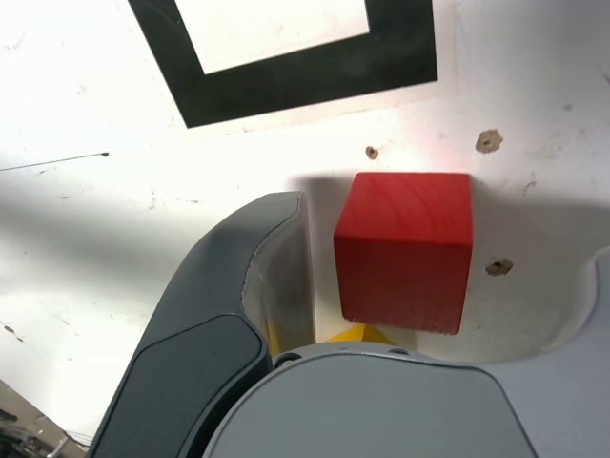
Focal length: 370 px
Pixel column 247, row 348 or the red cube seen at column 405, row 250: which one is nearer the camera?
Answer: I'd say pixel column 247, row 348.
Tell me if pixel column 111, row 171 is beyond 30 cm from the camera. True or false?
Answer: False.
